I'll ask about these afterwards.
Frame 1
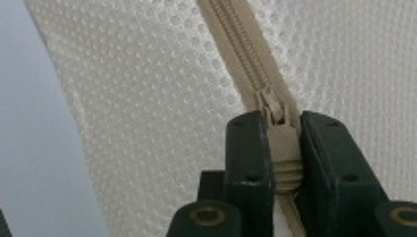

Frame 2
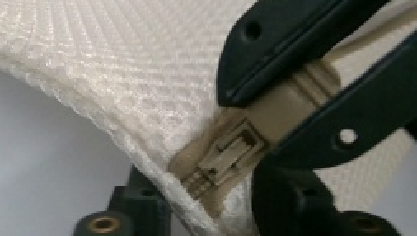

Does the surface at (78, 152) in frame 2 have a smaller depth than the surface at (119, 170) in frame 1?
Yes
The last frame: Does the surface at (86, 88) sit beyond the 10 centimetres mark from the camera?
No
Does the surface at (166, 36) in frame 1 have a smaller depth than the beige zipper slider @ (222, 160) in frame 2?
No
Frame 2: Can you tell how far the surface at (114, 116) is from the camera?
Approx. 8 centimetres
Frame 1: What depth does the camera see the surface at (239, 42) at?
Approx. 11 centimetres
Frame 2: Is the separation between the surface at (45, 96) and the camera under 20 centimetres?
Yes
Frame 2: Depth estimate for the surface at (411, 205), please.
Approx. 17 centimetres
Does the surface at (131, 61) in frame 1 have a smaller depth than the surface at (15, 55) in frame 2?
No
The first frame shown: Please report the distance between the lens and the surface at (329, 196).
Approx. 7 centimetres
